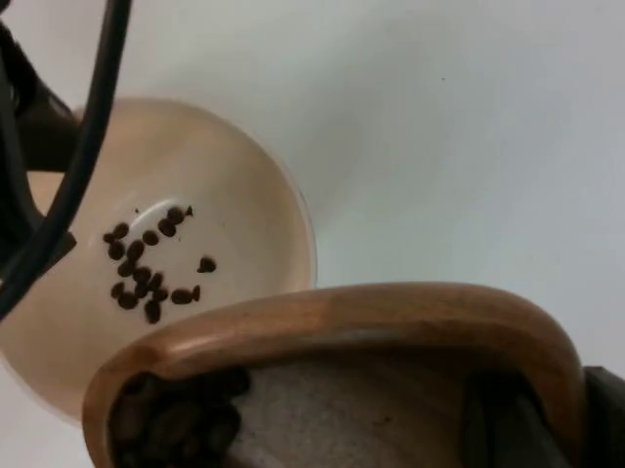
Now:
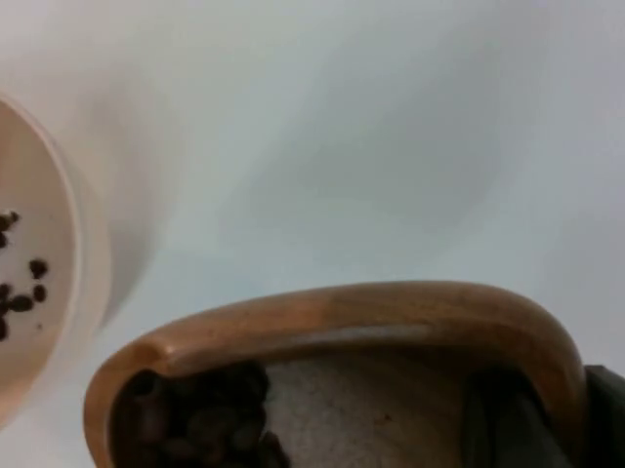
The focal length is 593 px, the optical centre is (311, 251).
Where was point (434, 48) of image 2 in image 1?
[423, 141]
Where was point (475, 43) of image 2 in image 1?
[451, 145]
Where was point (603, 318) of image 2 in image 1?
hidden
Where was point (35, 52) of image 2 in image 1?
[126, 72]
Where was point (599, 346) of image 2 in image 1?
hidden
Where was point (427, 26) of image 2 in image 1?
[421, 125]
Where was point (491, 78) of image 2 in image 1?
[457, 172]
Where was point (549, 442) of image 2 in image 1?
on the gripper
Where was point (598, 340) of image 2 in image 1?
hidden
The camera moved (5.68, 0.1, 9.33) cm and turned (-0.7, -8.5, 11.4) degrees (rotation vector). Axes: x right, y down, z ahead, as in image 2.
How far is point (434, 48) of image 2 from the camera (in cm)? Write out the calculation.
Match in image 1: (423, 141)
Lens distortion: small
Corrected for the turn = (423, 141) rotated by (0.7, 8.5, -11.4) degrees = (491, 100)
Parallax in x = 491 - 434 = 57 px
Pixels from centre = 491 - 311 = 180 px
Depth = (focal length × move right - pixels from centre × move ahead) / parallax = (593 × 5.68 - 180 × 9.33) / 57 = (3368.24 - 1679.4) / 57 = 1688.84 / 57 = 29.6 cm
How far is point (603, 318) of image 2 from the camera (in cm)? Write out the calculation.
Match in image 1: hidden, so can't triangulate
Depth ≈ 28.4 cm
